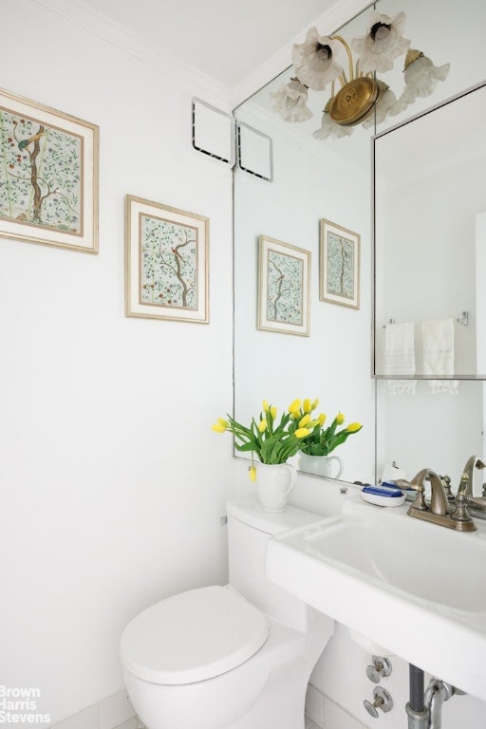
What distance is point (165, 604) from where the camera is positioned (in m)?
1.35

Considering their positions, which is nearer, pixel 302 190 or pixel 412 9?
pixel 412 9

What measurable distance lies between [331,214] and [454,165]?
446 mm

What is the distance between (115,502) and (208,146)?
1486mm

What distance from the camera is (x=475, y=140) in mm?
1146

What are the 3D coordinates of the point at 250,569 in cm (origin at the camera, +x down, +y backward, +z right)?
(72, -147, 3)

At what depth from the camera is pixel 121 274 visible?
152cm

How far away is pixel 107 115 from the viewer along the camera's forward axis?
1492mm

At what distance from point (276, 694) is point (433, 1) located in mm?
2126

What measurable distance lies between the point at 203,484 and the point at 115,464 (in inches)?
16.1

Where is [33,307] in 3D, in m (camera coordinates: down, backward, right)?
(-0.18, -1.32, -0.66)

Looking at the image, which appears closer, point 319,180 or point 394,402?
point 394,402

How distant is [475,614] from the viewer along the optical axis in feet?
2.26

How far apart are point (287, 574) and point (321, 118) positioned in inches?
59.6

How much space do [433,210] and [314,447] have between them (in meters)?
0.87

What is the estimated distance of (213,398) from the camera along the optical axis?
1.79 m

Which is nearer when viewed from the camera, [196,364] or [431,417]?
[431,417]

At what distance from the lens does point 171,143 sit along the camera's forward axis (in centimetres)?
166

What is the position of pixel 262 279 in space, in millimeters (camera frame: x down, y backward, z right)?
(-362, -1778, 83)

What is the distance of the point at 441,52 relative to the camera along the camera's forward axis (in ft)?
3.98

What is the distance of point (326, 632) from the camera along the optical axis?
1.33 m
